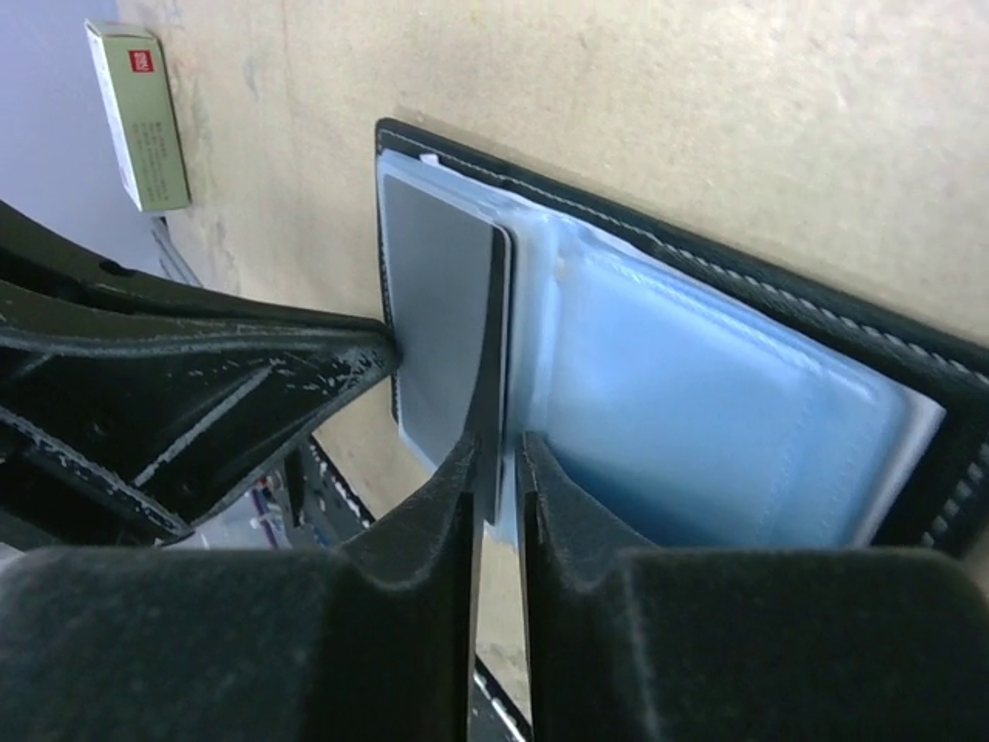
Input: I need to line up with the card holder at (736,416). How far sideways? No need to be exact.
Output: I need to move sideways to line up with the card holder at (736,416), and the move is 4cm to the right.
